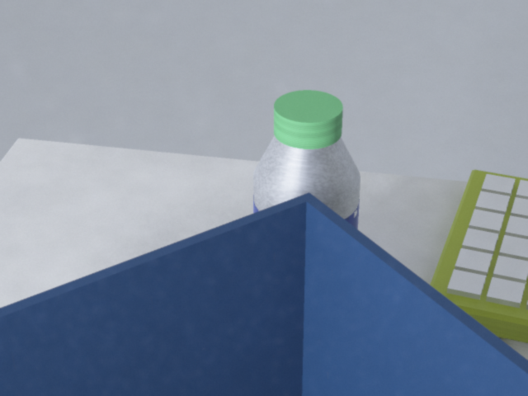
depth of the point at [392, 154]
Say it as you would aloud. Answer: Two hundred centimetres
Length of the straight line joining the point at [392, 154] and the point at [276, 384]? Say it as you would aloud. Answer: One hundred fifty-nine centimetres
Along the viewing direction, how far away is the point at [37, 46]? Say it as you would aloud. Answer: Two hundred forty centimetres
